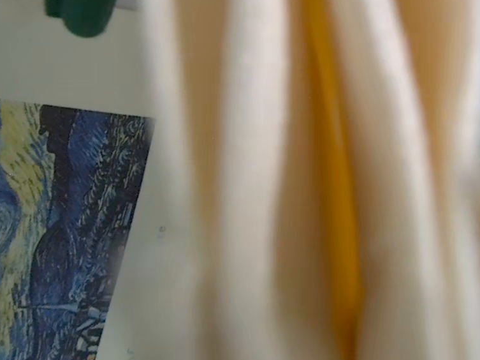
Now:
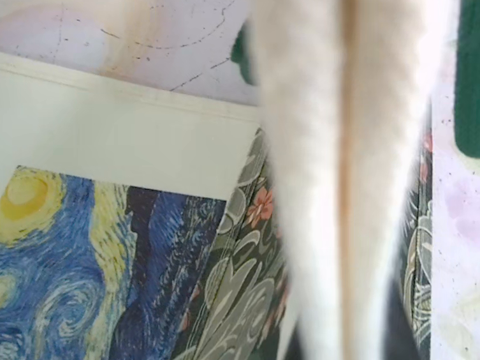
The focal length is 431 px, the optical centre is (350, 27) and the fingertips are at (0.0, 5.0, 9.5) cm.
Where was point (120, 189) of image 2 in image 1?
[31, 108]
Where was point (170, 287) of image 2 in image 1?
[96, 206]
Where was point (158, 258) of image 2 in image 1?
[81, 178]
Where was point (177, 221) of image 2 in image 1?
[101, 140]
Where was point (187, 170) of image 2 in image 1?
[111, 87]
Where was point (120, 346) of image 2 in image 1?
[43, 266]
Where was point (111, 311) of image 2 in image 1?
[29, 233]
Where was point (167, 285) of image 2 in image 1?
[92, 205]
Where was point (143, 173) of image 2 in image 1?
[57, 91]
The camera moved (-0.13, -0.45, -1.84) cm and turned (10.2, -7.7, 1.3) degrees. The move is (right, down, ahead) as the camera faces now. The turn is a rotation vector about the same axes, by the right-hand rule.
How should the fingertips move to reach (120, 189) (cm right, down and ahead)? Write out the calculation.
Match in image 1: (31, 108)
Lens distortion: small
Corrected for the turn = (31, 108) rotated by (-10.2, 7.7, -1.3) degrees = (103, 187)
Parallax in x = 103 - 120 = -17 px
Pixels from centre = 103 - 350 = -247 px
Depth = (focal length · move right - pixels from centre · move ahead) / parallax = (431 · (-0.13) - (-247) · (-1.84)) / (-17) = (-56.03 - 454.48) / (-17) = -510.51 / (-17) = 30.0 cm
Right of the camera ≈ -16.1 cm
Down from the camera ≈ 10.6 cm
Offset = (right, down, depth) - fingertips = (-16.1, 10.6, 30.0) - (0.0, 5.0, 9.5) = (-16.1, 5.6, 20.5) cm
Is that point where the fingertips would close? no
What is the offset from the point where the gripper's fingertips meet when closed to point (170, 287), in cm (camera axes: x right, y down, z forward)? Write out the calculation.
Match in image 1: (96, 206)
Lens distortion: small
Corrected for the turn = (96, 206) rotated by (-10.2, 7.7, -1.3) degrees = (154, 293)
Parallax in x = 154 - 170 = -16 px
Pixels from centre = 154 - 350 = -196 px
Depth = (focal length · move right - pixels from centre · move ahead) / parallax = (431 · (-0.13) - (-196) · (-1.84)) / (-16) = (-56.03 - 360.64) / (-16) = -416.67 / (-16) = 26.0 cm
Right of the camera ≈ -10.9 cm
Down from the camera ≈ 14.7 cm
Offset = (right, down, depth) - fingertips = (-10.9, 14.7, 26.0) - (0.0, 5.0, 9.5) = (-10.9, 9.7, 16.5) cm
Is that point where the fingertips would close? no
